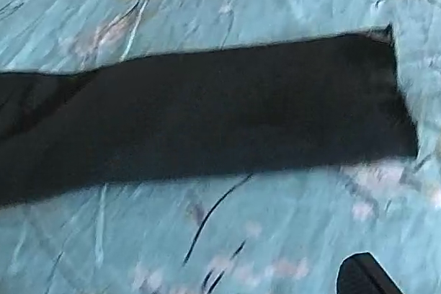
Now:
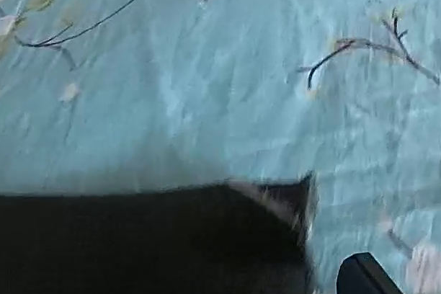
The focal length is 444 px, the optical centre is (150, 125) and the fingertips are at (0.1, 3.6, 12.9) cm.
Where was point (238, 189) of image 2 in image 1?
[354, 34]
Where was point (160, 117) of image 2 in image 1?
[293, 18]
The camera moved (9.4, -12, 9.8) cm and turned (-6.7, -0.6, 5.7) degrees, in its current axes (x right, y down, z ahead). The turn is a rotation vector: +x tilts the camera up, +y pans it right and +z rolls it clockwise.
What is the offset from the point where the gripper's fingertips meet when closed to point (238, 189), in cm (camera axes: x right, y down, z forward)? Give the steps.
In image 1: (354, 34)
Lens distortion: too large to triangulate
Depth ≈ 14.5 cm
Right of the camera ≈ 3.0 cm
Down from the camera ≈ 2.2 cm
Offset = (right, down, depth) − fingertips = (3.0, 2.2, 14.5) − (0.1, 3.6, 12.9) = (2.9, -1.4, 1.6) cm
Would the fingertips close on that exact spot? no
